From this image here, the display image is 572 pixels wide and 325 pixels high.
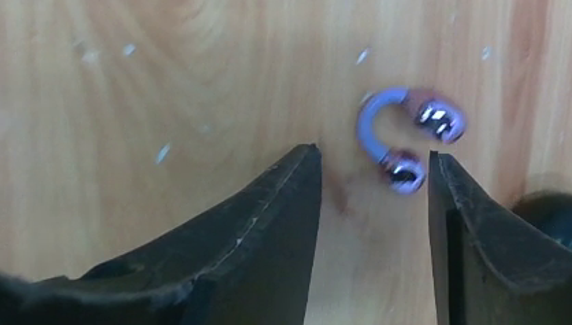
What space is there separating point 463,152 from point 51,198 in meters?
0.108

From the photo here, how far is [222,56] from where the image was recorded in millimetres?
139

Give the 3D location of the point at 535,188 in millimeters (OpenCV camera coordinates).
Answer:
(82, 9, 186)

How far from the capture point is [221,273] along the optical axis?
3.10 inches

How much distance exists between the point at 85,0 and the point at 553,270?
0.104m

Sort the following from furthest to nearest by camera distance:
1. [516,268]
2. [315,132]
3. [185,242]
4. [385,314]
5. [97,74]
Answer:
[385,314] → [315,132] → [97,74] → [185,242] → [516,268]

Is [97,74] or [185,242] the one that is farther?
[97,74]

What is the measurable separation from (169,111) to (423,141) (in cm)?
7.0

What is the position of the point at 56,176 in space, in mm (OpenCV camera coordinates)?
(-48, 2, 137)

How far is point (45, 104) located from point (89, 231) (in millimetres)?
30

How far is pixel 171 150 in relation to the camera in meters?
0.143

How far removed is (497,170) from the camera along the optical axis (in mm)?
178

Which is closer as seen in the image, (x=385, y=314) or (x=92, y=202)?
(x=92, y=202)

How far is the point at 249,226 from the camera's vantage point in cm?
9.9

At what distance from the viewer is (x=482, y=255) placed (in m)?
0.078

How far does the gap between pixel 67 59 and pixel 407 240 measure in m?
0.102

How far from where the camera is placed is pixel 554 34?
6.67 inches

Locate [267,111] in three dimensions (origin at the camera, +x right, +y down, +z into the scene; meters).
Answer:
(-0.004, -0.013, 0.147)

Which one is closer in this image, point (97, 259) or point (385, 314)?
point (97, 259)

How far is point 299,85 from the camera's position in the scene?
14.8cm

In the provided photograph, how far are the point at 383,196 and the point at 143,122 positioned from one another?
0.223 ft

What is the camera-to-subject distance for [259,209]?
4.20 inches

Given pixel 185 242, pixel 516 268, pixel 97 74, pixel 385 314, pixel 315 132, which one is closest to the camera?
pixel 516 268
